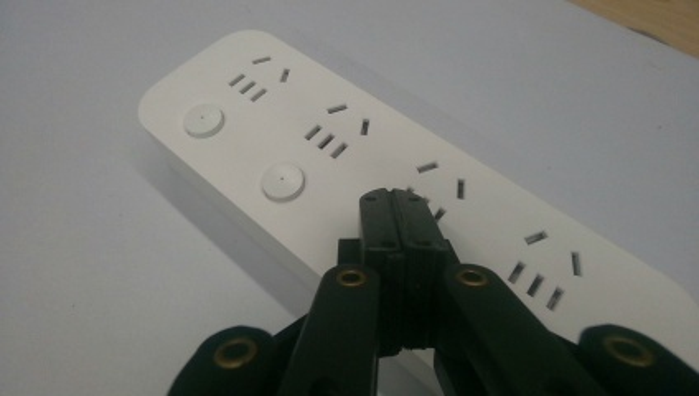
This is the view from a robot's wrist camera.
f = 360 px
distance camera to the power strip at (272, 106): 5.4 in
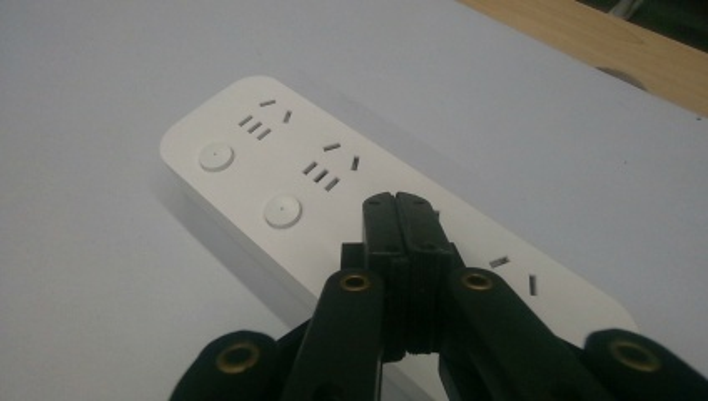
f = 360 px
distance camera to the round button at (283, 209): 5.6 in
